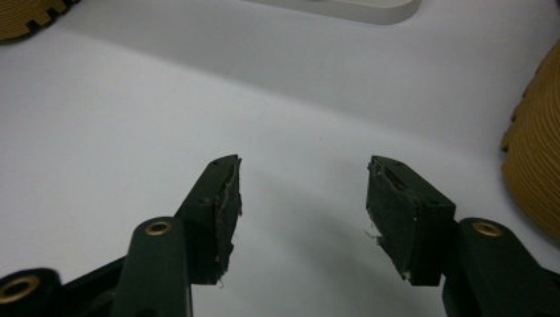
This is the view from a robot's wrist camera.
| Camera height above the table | 12.8 cm |
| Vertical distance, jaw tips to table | 2.6 cm |
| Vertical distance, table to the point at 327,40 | 0.0 cm |
